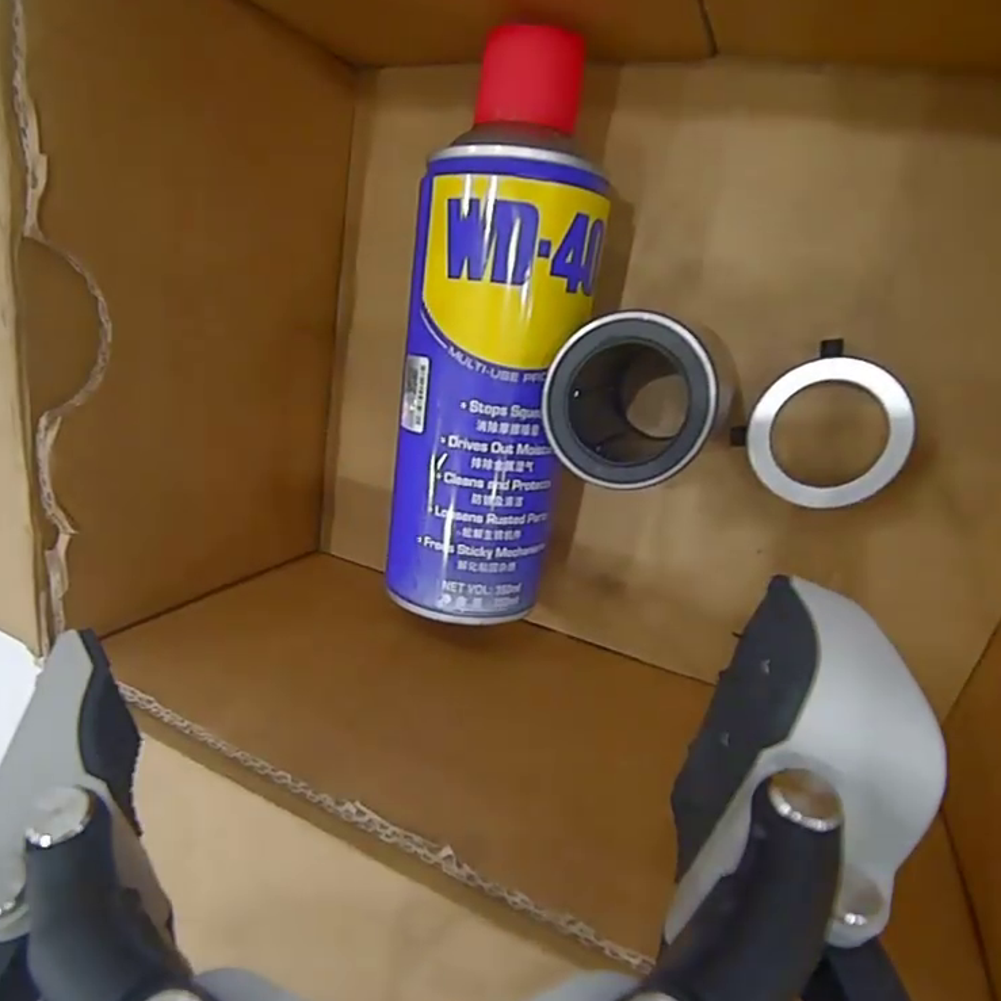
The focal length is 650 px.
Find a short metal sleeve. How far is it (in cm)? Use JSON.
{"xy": [634, 402], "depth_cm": 23.6}
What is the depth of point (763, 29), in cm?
17.8
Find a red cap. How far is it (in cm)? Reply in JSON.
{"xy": [533, 79], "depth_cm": 19.2}
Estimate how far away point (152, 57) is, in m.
0.185
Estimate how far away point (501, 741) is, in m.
0.213
